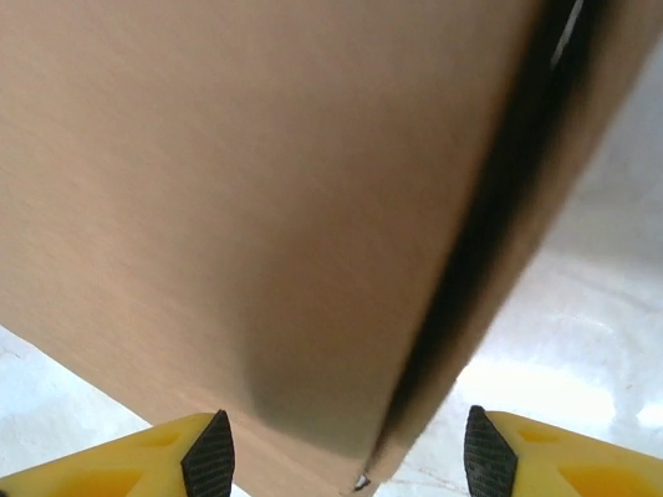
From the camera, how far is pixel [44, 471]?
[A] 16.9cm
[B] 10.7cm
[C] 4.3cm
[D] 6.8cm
D
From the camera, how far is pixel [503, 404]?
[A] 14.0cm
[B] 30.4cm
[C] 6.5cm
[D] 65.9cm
A
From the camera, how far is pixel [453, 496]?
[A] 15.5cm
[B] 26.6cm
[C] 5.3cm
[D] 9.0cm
A
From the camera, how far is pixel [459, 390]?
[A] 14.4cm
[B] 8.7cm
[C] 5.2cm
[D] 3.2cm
A
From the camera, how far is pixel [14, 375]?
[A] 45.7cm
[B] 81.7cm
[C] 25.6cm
C
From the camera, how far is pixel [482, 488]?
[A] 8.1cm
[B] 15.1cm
A
